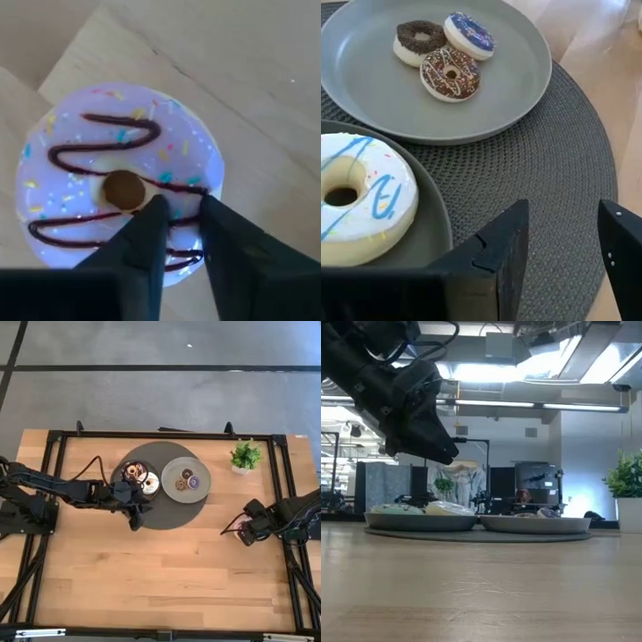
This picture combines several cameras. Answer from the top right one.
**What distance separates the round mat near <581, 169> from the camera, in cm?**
23.2 centimetres

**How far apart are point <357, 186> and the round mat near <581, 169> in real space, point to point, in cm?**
16.4 centimetres

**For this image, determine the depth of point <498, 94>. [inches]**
10.4 inches

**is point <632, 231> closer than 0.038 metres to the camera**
no

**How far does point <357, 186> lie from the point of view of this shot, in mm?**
189 millimetres

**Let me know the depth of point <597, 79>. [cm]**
29.1 centimetres

